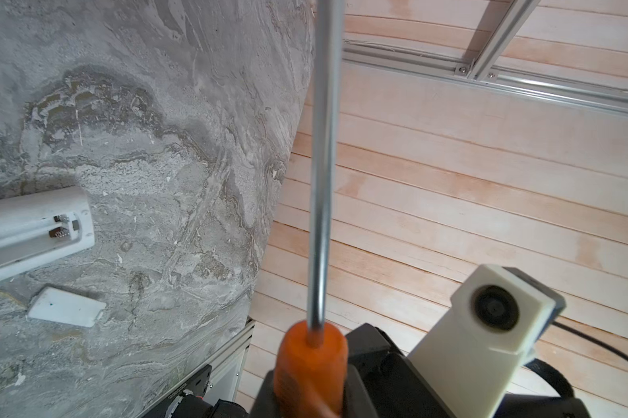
(1) camera to the table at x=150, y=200 distance pls
Roughly is fine. Reply in plain English.
Solution: 305 millimeters or so.
(2) how wide would u say the white battery cover is
Roughly is fine. Reply in plain English.
Solution: About 28 millimeters, judging by the image.
(3) what's the real distance the white battery cover at x=66, y=307 to the table
Roughly is fine. Reply in plain English.
Solution: It's about 123 millimeters.
